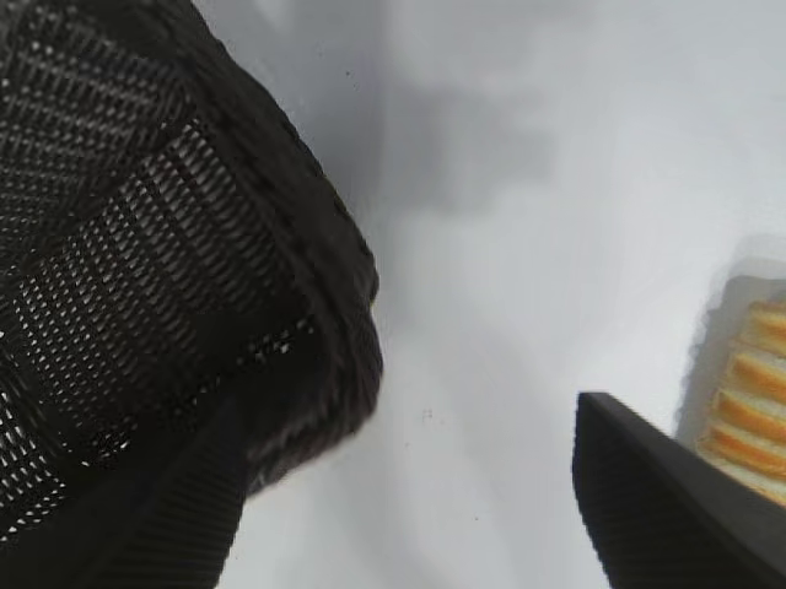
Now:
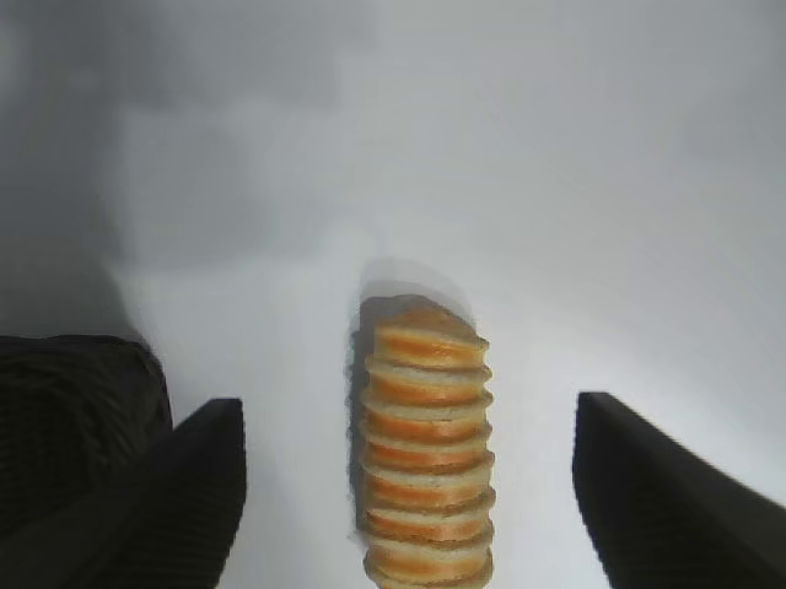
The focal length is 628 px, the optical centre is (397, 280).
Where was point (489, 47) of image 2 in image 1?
out of view
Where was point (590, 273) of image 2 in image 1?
out of view
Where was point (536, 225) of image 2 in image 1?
out of view
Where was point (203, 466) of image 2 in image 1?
on the gripper
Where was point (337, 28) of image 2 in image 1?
out of view
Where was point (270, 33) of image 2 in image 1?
out of view
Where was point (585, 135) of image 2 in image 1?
out of view
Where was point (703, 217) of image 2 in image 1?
out of view
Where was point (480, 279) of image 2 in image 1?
out of view
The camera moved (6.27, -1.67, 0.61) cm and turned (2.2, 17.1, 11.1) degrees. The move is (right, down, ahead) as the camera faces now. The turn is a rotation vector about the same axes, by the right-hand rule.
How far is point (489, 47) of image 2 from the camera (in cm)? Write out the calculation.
In image 1: out of view, so can't triangulate
Depth by eye ~ 24.8 cm
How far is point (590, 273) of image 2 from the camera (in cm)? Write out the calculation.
In image 1: out of view, so can't triangulate
Depth by eye ~ 26.2 cm
